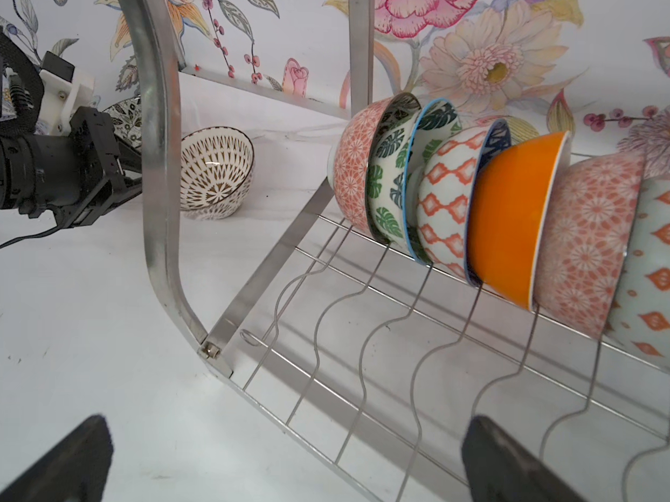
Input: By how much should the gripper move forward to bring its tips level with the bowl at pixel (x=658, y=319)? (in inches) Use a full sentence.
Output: In the pointing direction, the distance still to close between the jaws and the bowl at pixel (x=658, y=319) is 3.4 in.
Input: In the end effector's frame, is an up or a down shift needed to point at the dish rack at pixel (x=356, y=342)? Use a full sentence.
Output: For pointing at the dish rack at pixel (x=356, y=342), the required vertical shift in gripper coordinates is down.
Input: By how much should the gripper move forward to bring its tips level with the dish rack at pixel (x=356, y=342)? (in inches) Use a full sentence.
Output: In the pointing direction, the distance still to close between the jaws and the dish rack at pixel (x=356, y=342) is 6.8 in.
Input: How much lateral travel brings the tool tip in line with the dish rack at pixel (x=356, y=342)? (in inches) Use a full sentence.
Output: In the left-right direction, the dish rack at pixel (x=356, y=342) is displaced from the claw by 2.6 in right.
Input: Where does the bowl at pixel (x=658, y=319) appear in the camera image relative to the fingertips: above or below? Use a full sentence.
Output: In the camera image, the bowl at pixel (x=658, y=319) is above the fingertips.
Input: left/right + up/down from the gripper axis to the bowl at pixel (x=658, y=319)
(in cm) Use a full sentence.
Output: The sideways and vertical offset from the gripper's axis to the bowl at pixel (x=658, y=319) is 19.9 cm right and 3.8 cm down.
